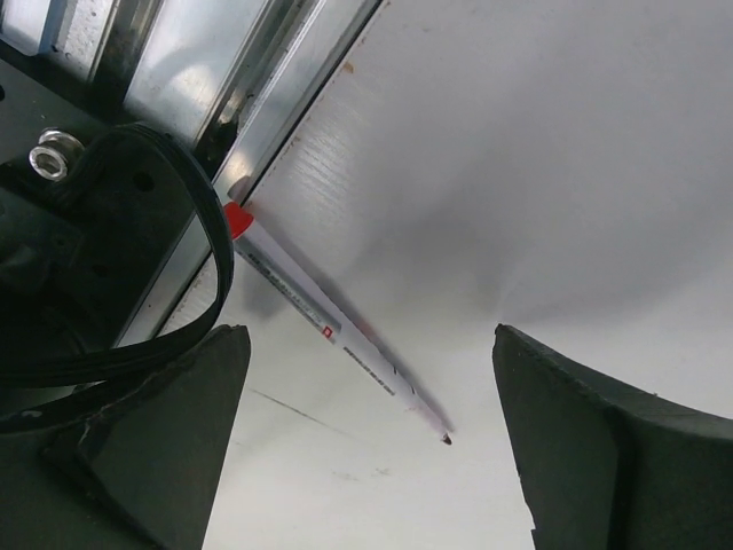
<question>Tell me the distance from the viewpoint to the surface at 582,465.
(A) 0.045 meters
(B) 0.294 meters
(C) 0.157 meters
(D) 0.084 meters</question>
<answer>(D) 0.084 meters</answer>
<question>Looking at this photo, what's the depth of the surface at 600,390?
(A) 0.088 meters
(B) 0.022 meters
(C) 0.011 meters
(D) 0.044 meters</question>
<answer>(A) 0.088 meters</answer>
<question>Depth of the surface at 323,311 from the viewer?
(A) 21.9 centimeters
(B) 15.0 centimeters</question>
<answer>(B) 15.0 centimeters</answer>
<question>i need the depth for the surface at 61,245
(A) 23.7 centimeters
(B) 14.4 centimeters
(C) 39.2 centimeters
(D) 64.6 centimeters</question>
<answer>(B) 14.4 centimeters</answer>
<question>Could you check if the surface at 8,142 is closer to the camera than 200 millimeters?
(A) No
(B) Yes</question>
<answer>(B) Yes</answer>
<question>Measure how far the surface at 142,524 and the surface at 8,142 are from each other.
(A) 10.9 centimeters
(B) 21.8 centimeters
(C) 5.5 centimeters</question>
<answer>(A) 10.9 centimeters</answer>
